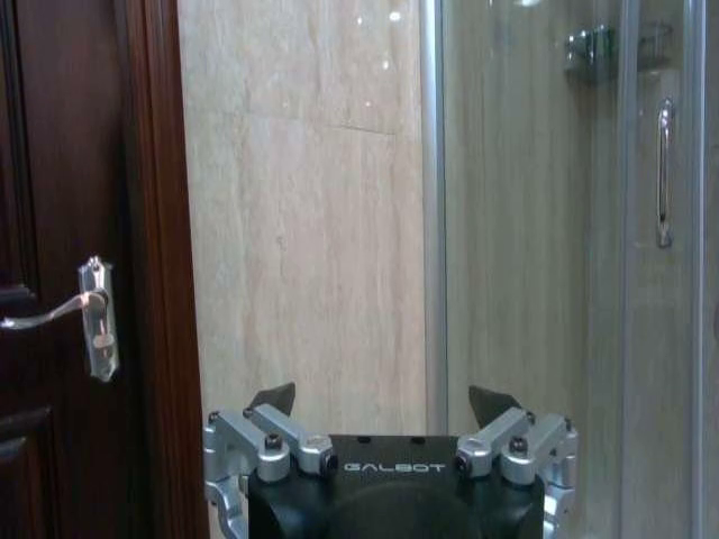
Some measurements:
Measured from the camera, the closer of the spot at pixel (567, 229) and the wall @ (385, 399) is the spot at pixel (567, 229).
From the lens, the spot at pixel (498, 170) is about 73 centimeters away.
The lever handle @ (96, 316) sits 58 centimeters from the camera.
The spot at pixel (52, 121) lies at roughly 56 centimeters from the camera.
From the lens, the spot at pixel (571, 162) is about 63 centimeters away.
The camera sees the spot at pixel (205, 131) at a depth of 58 centimeters.
